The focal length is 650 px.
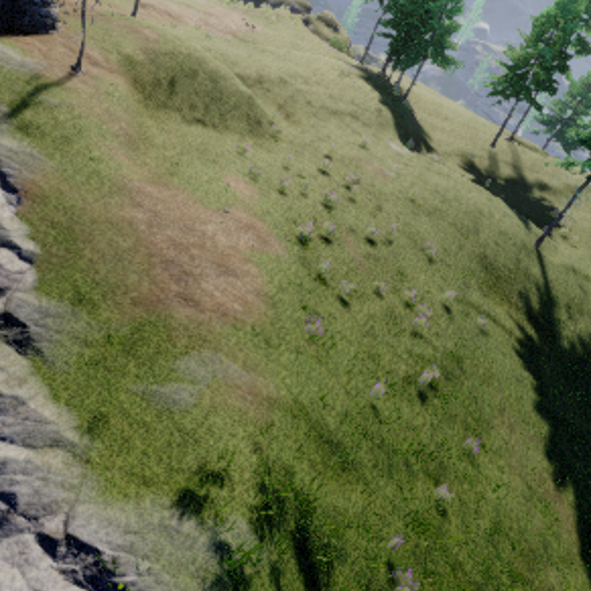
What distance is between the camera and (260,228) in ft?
80.4

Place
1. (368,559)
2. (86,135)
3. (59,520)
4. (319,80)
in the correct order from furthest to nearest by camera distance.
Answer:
1. (319,80)
2. (86,135)
3. (368,559)
4. (59,520)

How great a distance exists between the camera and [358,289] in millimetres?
26416

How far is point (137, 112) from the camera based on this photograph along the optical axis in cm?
2799

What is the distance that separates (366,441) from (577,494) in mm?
10542

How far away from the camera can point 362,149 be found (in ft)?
123

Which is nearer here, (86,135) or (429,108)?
(86,135)

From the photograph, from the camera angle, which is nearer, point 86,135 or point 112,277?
point 112,277

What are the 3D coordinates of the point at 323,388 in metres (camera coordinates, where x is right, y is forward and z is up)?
(0.73, 19.61, -2.72)

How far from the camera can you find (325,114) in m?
39.7

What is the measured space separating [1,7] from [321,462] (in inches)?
972

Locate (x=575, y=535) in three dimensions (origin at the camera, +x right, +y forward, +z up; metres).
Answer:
(9.56, 24.30, -8.26)

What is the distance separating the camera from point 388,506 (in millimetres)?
18864

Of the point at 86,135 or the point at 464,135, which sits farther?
the point at 464,135

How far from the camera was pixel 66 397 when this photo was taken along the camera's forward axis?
51.1ft

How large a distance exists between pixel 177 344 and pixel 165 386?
1.59 m

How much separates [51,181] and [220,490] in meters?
12.4

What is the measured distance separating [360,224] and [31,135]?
1502 cm

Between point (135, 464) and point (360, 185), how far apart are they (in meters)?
22.5

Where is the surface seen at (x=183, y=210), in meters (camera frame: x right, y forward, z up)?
(-4.11, 23.03, 3.12)

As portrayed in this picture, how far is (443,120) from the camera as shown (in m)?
54.2

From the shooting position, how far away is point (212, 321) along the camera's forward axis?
1844 centimetres

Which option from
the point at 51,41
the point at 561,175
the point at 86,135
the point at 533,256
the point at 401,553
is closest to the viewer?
the point at 401,553
